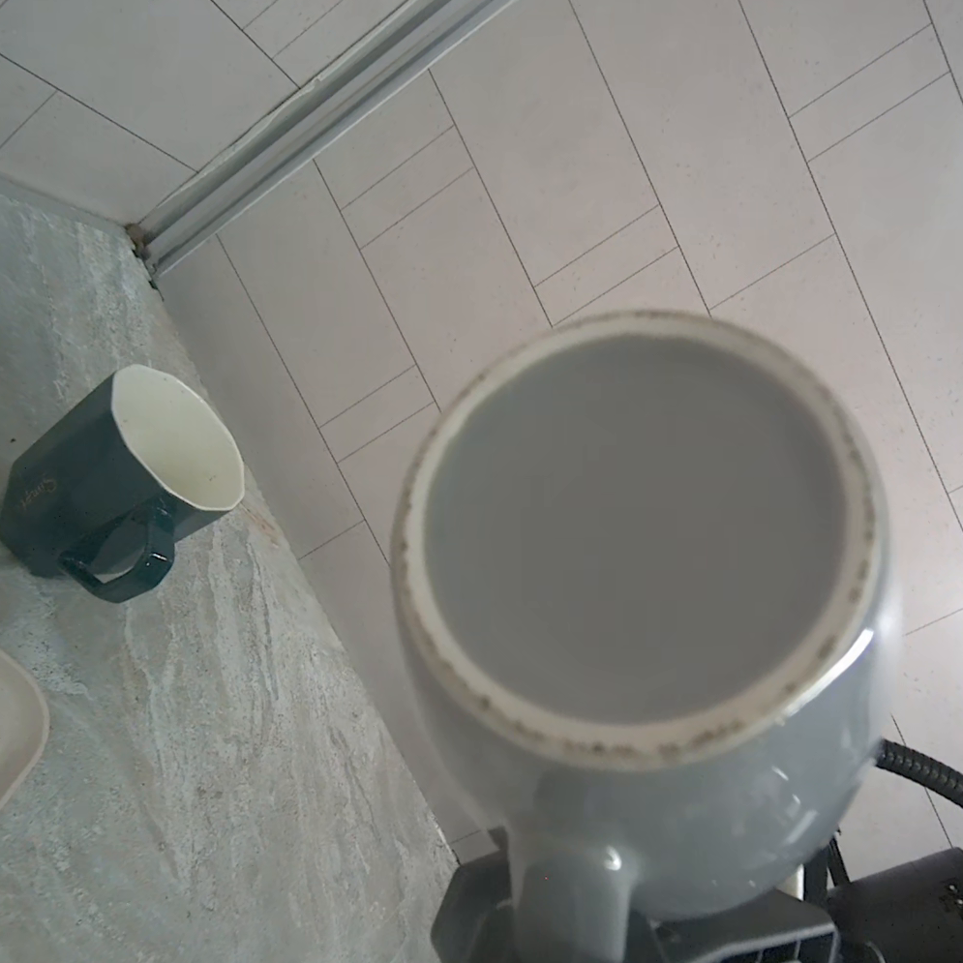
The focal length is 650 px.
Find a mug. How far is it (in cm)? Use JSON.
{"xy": [128, 476], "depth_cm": 32.5}
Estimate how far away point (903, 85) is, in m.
0.54
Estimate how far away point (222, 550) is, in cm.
52.3
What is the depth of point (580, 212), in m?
0.59
